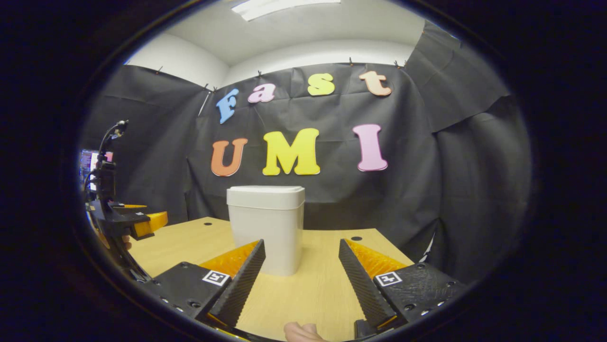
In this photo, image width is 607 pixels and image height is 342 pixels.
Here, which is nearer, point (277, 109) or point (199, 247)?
point (199, 247)

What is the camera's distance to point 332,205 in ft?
2.57

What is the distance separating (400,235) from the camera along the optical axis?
66.2 cm

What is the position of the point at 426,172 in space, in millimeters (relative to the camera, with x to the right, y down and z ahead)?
(656, -24, 632)

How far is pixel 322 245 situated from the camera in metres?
0.59

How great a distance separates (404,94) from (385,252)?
998 millimetres

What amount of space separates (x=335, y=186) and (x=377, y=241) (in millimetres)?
380

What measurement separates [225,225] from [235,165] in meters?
0.45

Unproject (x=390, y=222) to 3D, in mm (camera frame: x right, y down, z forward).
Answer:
(469, 288, 702)

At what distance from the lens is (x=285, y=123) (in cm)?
89.3

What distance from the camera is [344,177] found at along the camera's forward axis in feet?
2.54

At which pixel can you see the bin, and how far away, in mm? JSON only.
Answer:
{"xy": [265, 228], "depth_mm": 341}

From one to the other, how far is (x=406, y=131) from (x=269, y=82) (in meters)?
1.07

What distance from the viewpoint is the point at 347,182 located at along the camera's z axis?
767 millimetres

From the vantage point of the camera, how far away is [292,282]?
322 mm

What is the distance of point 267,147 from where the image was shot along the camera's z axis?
903mm

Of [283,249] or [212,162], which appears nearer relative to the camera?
[283,249]

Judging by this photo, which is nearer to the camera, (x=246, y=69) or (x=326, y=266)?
(x=326, y=266)
